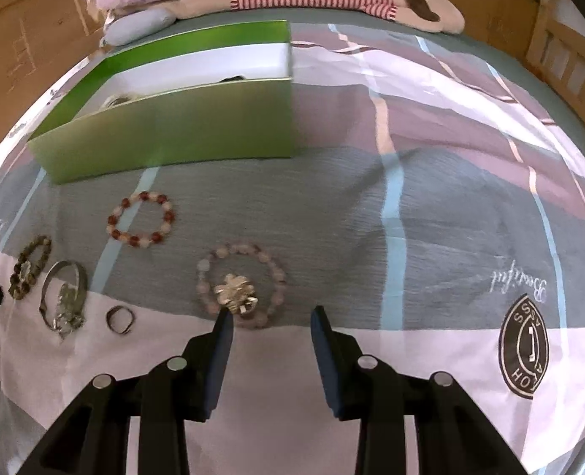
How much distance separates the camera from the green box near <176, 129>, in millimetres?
I'd estimate 170 millimetres.
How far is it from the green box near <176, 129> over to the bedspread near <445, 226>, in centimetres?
21 centimetres
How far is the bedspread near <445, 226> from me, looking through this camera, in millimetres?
Roughly 172 millimetres.
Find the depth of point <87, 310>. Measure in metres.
Approximately 0.14 metres.
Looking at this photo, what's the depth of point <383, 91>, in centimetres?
Roughly 27 centimetres from the viewpoint.
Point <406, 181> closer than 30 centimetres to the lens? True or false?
true
